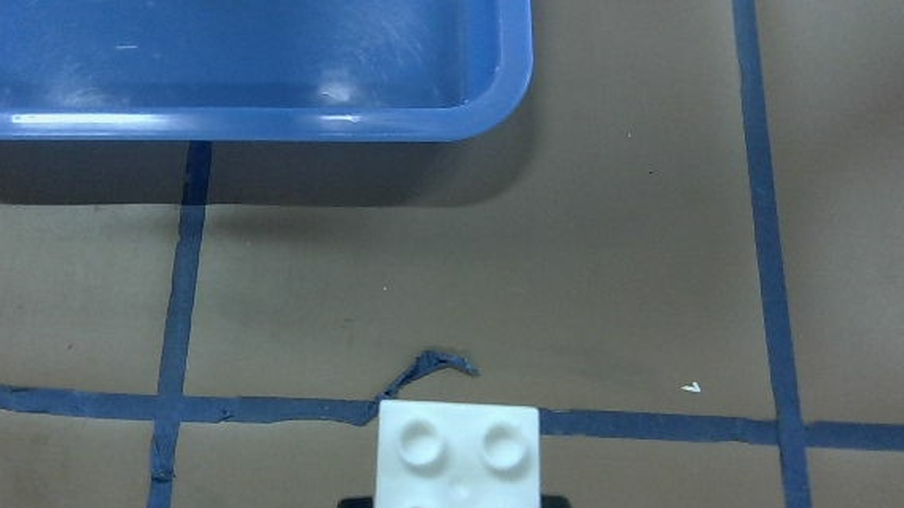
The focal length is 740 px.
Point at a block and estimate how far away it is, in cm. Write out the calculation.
Pixel: (455, 499)
Edges: (377, 484), (539, 492)
Size in the image = sqrt((539 - 377)**2 + (492 - 484)**2) = 162 px
Physical size ~ 3.1 cm
Depth = focal length * physical size / size in the image = 740 * 3.1 / 162 = 14.2 cm
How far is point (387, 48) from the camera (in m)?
0.330
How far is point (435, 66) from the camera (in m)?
0.327
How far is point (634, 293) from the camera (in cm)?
29.7
